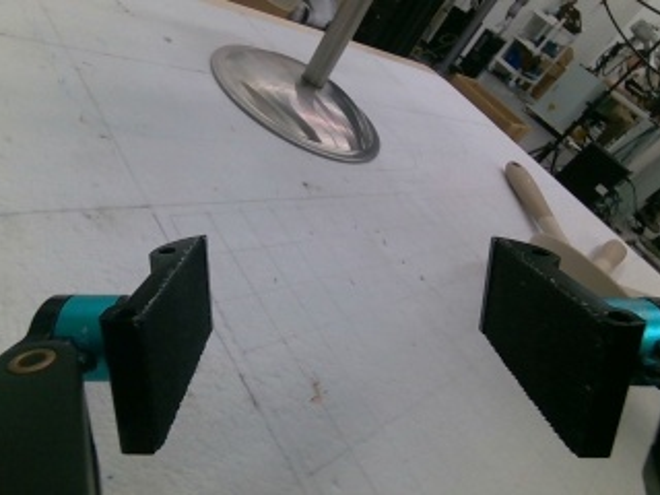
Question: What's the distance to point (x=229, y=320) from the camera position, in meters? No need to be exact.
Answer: 0.17 m

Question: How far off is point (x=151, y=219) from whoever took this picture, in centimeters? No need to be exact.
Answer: 19 cm

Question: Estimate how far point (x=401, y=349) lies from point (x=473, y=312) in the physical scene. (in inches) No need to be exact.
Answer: 3 in

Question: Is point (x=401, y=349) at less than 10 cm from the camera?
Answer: no

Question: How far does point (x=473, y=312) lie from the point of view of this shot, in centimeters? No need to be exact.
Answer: 27 cm

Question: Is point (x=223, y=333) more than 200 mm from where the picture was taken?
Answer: no

